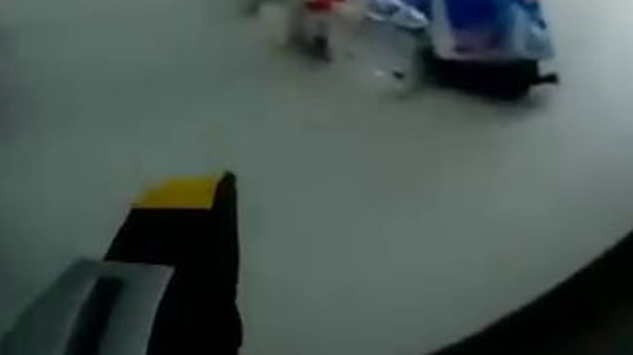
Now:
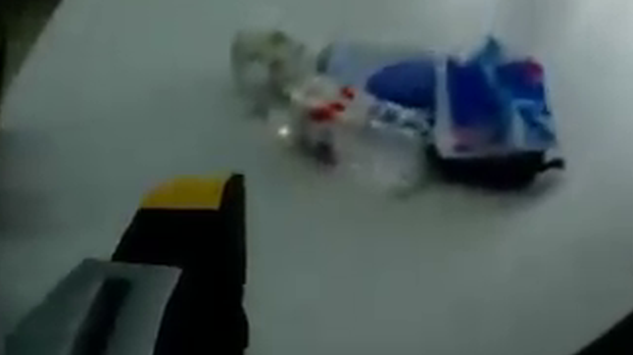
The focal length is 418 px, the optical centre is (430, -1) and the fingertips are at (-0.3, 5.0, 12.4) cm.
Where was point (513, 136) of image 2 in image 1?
[512, 38]
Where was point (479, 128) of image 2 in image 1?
[477, 31]
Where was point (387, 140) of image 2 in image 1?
[384, 37]
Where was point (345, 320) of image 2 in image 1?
[341, 222]
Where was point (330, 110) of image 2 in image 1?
[327, 1]
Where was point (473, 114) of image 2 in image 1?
[470, 20]
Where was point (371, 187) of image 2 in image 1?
[365, 84]
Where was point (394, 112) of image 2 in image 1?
[394, 7]
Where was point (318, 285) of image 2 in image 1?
[311, 183]
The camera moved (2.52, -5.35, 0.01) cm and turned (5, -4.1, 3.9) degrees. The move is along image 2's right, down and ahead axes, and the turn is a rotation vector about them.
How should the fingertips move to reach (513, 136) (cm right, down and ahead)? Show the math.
In image 1: (512, 38)
Lens distortion: too large to triangulate
Depth: about 31.5 cm
Right of the camera: about 6.6 cm
Down from the camera: about 10.9 cm
Offset = (right, down, depth) - fingertips = (6.6, 10.9, 31.5) - (-0.3, 5.0, 12.4) = (6.9, 5.9, 19.1) cm
Between the fingers? no
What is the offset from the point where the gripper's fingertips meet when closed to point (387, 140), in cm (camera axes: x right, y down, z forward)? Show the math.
In image 1: (384, 37)
Lens distortion: too large to triangulate
Depth: about 31.2 cm
Right of the camera: about -3.4 cm
Down from the camera: about 11.0 cm
Offset = (right, down, depth) - fingertips = (-3.4, 11.0, 31.2) - (-0.3, 5.0, 12.4) = (-3.1, 6.0, 18.8) cm
Between the fingers? no
